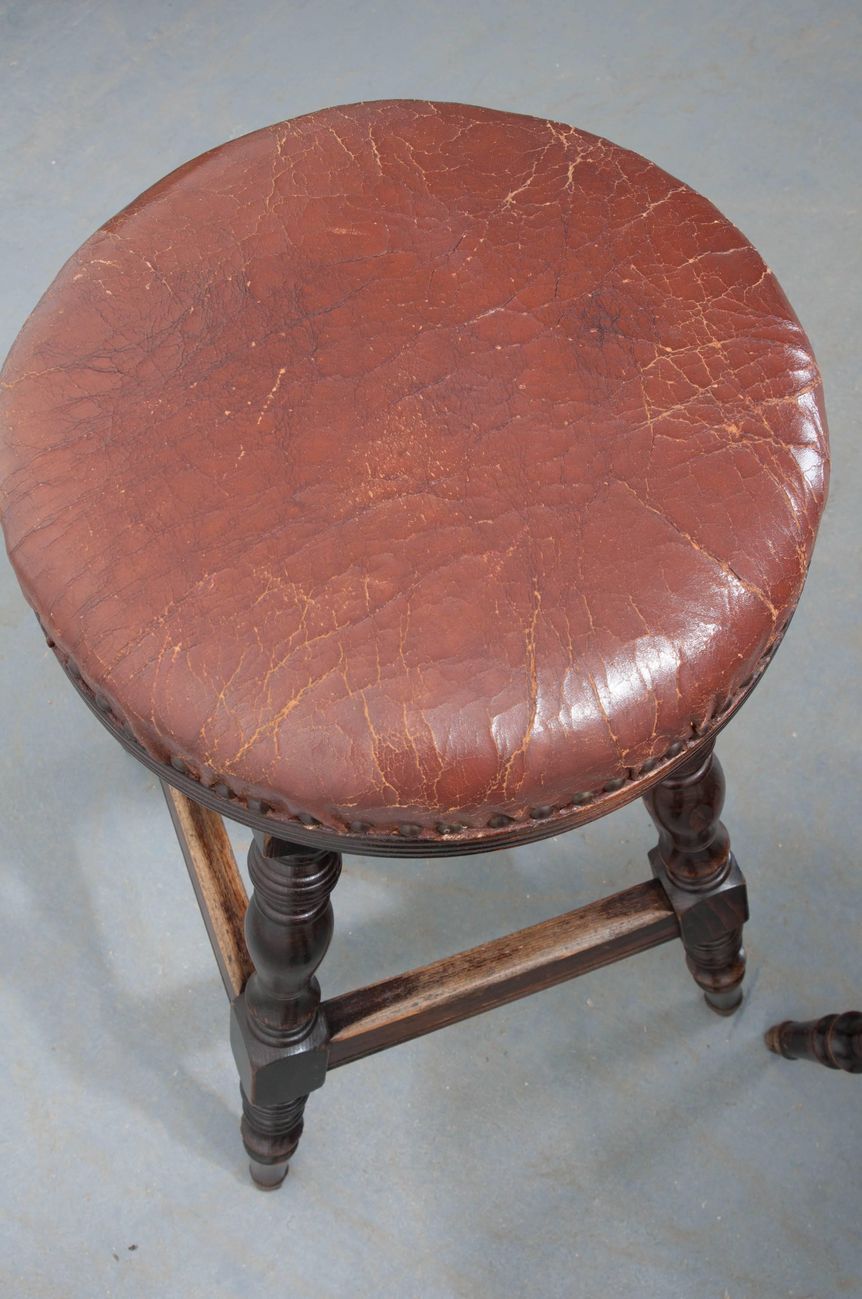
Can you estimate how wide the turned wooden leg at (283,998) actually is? 4.4 cm
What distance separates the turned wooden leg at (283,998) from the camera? 94.9 cm
